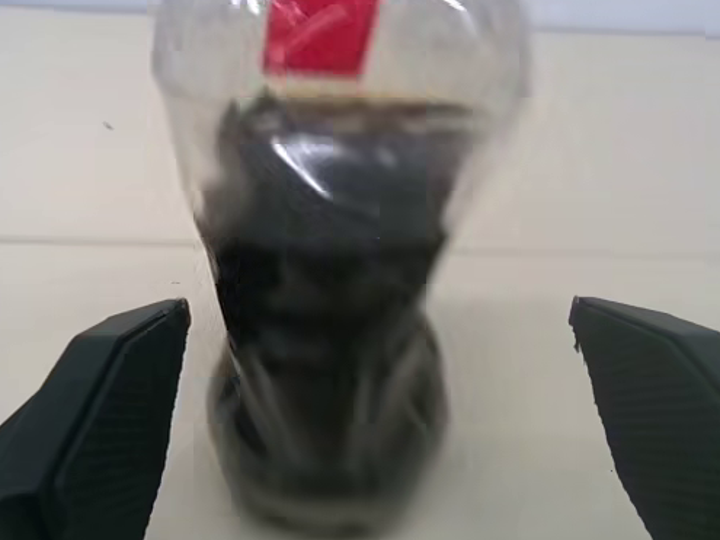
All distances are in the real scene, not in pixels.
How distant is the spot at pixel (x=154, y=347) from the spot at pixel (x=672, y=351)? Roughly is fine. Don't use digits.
seven centimetres
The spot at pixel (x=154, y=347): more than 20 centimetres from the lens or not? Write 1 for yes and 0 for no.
0
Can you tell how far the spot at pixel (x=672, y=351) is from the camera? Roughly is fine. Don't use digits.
eight centimetres
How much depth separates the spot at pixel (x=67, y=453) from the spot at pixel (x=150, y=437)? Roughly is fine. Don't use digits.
two centimetres
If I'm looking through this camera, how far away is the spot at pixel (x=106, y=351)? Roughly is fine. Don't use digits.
seven centimetres
